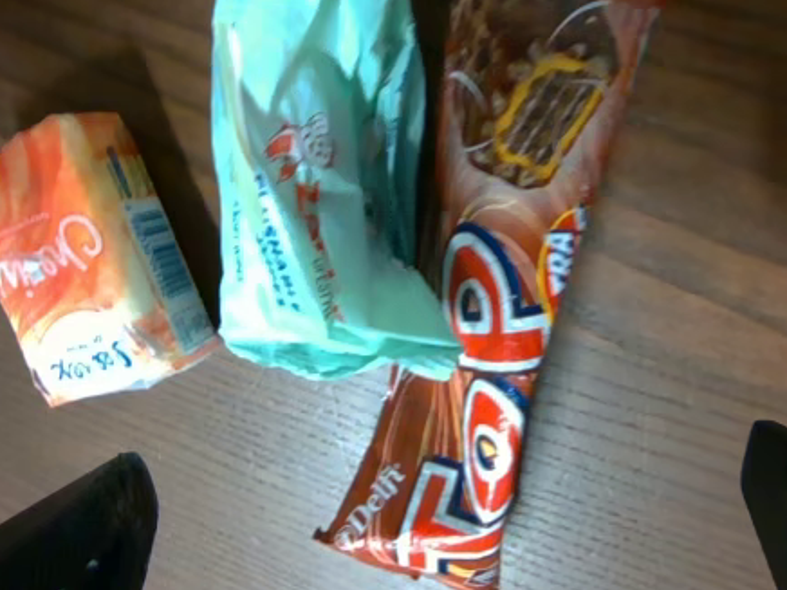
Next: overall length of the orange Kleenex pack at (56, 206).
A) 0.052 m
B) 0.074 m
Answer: B
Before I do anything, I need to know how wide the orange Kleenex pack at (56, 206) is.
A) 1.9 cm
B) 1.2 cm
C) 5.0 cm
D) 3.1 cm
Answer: C
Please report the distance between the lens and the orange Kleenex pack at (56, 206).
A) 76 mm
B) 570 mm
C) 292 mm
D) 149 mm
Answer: D
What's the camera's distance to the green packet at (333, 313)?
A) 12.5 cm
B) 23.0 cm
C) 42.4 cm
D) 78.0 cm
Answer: A
